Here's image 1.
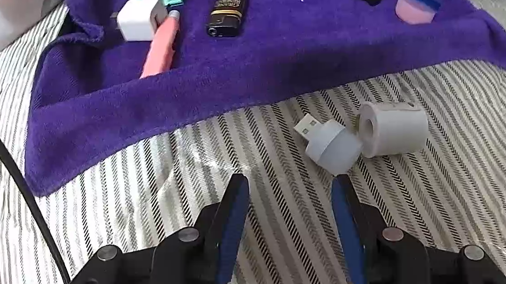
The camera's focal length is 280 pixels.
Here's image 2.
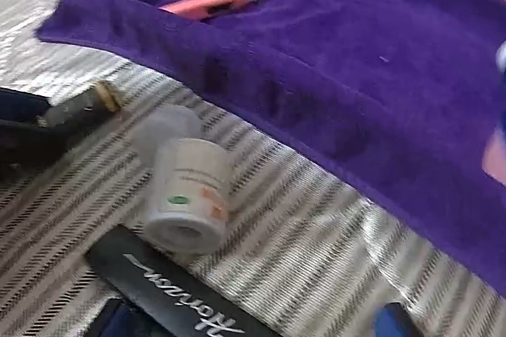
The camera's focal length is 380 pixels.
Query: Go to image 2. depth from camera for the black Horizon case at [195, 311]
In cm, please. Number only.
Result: 11.0
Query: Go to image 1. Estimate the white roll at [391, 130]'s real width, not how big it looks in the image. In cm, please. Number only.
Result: 2.6
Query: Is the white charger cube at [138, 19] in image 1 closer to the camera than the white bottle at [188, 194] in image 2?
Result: No
